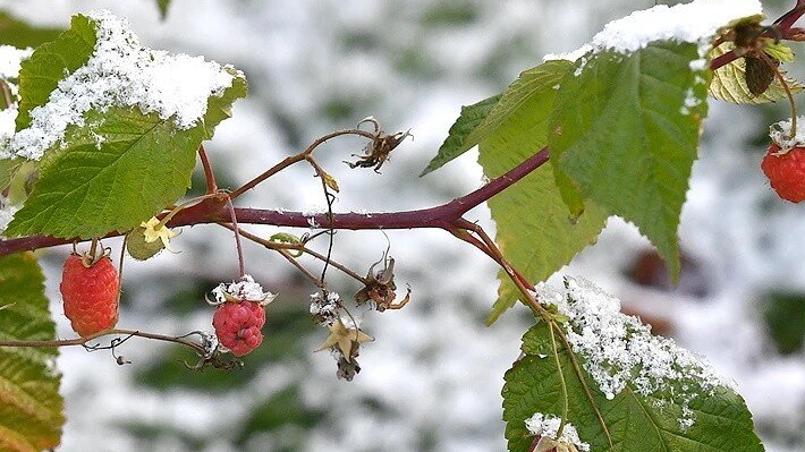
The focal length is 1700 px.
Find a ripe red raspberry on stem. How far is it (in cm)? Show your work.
Position in the image: (796, 160)
Edge pixels: (796, 203), (797, 117)
Span in pixels = sqrt((797 - 796)^2 + (203 - 117)^2) = 86 px
Real span: about 2.2 cm
Distance from the camera = focal length * real span / span in pixels = 1700 * 2.2 / 86 = 43.5 cm
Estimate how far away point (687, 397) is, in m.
0.443
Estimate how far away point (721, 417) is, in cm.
44.1
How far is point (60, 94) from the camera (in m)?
0.406
